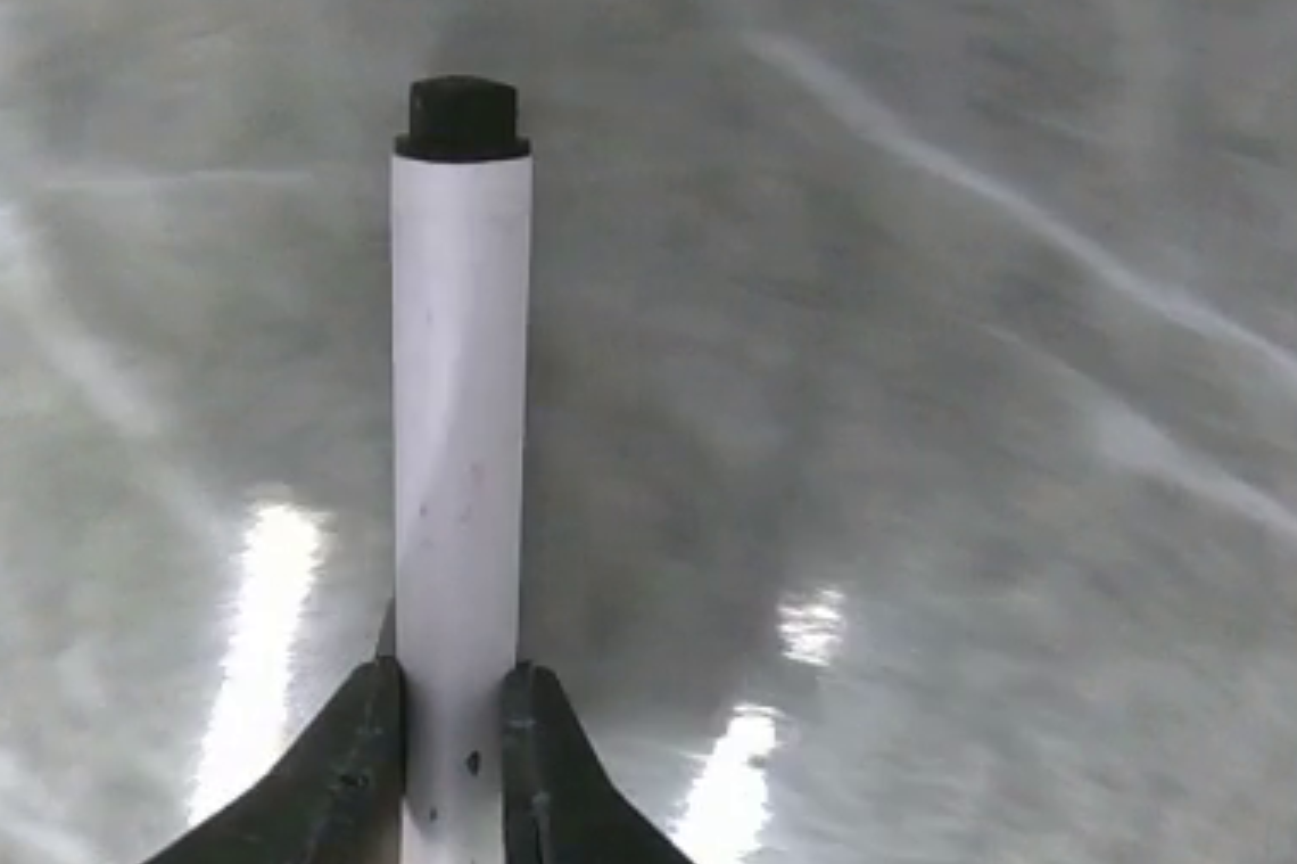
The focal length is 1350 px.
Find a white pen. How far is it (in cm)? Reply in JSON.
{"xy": [465, 404], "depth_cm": 12.5}
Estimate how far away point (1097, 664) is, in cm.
14.2
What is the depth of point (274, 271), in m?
0.136
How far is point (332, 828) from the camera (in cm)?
9.6
